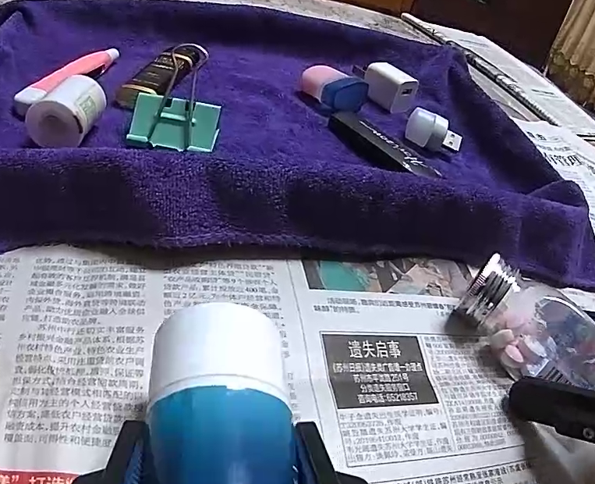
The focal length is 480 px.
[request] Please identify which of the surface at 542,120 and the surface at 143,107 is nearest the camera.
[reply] the surface at 143,107
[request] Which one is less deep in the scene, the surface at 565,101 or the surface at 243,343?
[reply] the surface at 243,343
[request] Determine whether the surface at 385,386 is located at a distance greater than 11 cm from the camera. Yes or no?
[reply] yes
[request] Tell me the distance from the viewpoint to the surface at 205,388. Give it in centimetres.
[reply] ~9.8 cm
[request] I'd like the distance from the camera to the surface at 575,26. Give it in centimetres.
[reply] ~228.3 cm
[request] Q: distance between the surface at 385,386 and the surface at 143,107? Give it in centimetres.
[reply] ~16.5 cm
